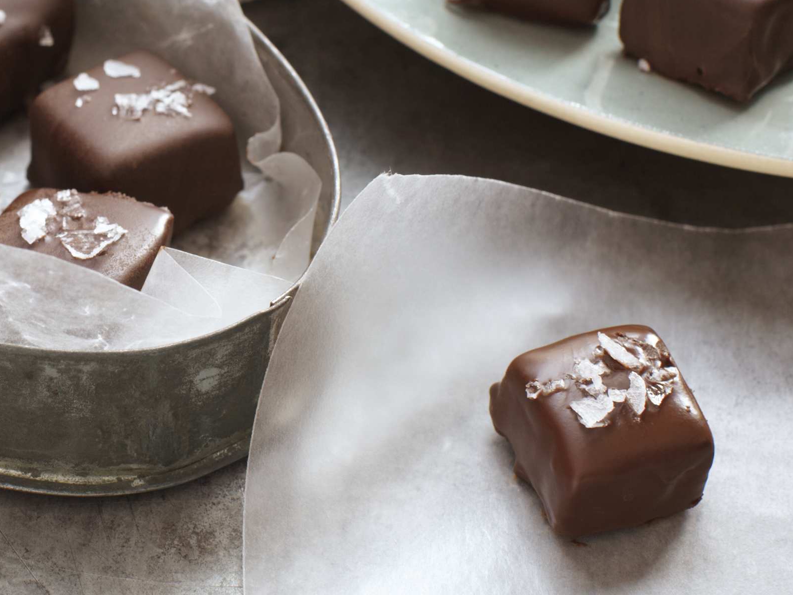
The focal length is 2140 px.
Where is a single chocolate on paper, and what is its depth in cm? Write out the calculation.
Position in the image: (604, 430)
Opposite edges: (511, 361), (698, 501)
Size in the image = √((698 − 511)² + (501 − 361)²) = 234 px
True size ≈ 3.0 cm
Depth = focal length × true size ÷ size in the image = 2140 × 3.0 ÷ 234 = 27.4 cm
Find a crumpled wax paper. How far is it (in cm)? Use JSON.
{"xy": [124, 5], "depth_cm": 33.1}
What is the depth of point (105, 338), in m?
0.27
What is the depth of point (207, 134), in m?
0.30
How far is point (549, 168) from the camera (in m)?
0.34
